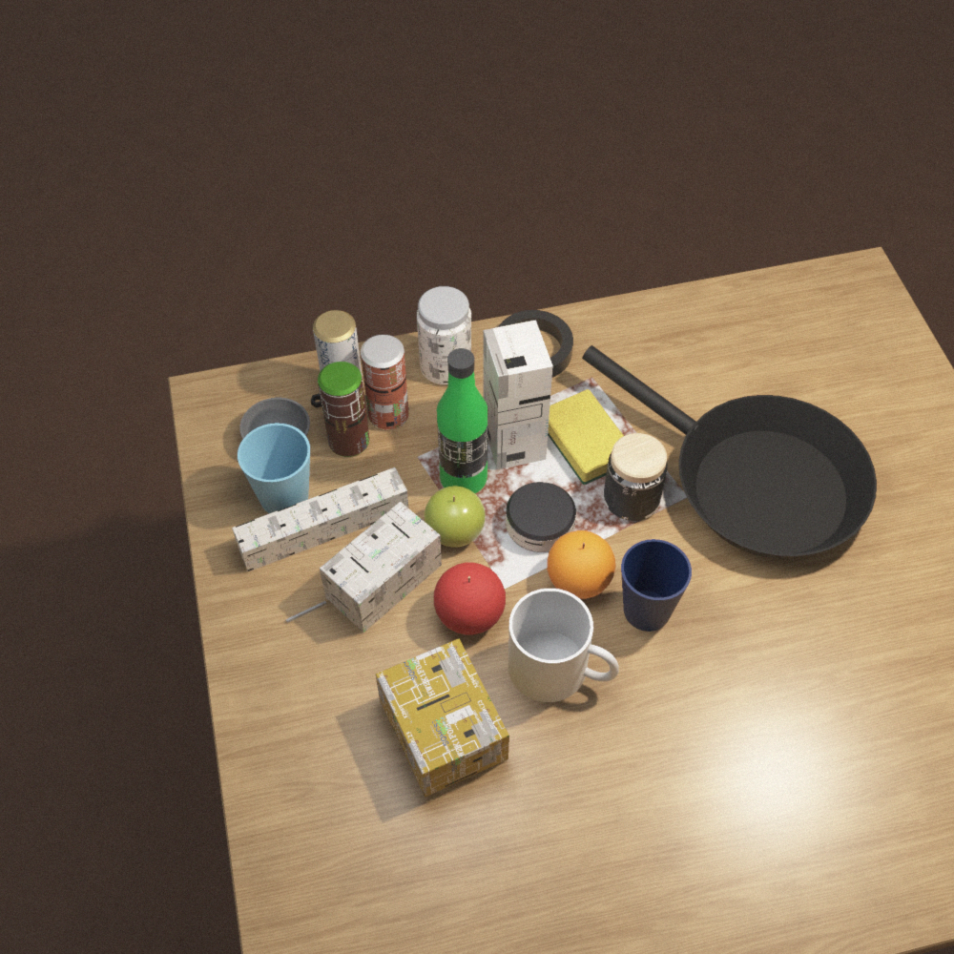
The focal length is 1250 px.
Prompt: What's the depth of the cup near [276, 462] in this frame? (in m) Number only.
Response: 1.55

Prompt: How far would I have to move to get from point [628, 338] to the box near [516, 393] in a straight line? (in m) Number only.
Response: 0.31

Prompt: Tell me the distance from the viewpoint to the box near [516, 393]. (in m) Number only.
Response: 1.46

